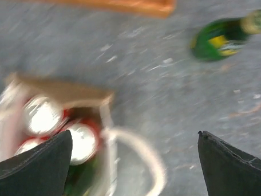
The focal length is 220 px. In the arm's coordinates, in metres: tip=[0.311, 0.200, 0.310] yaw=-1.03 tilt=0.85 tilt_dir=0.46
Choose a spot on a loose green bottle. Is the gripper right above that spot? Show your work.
Loose green bottle: at (223, 35)
Going straight down, the gripper lands at: (122, 115)
Gap right in the image ≈ 0.144 m
Gap up in the image ≈ 0.123 m
Image right, in the arm's axes = (cos(yaw), sin(yaw)) = (cos(-1.03), sin(-1.03)) = (0.515, -0.857)
Image up, in the arm's axes = (-sin(yaw), cos(yaw)) = (0.857, 0.515)
Move = gap right · image right + gap up · image up = 0.144 · (0.515, -0.857) + 0.123 · (0.857, 0.515) = (0.180, -0.060) m
New position = tip + move = (0.311, 0.200) + (0.180, -0.060) = (0.491, 0.140) m
Distance to move = √(0.180² + (-0.060)²) = 0.190 m
Lined up (within 0.02 m)? 0.190 ≥ 0.02, so no
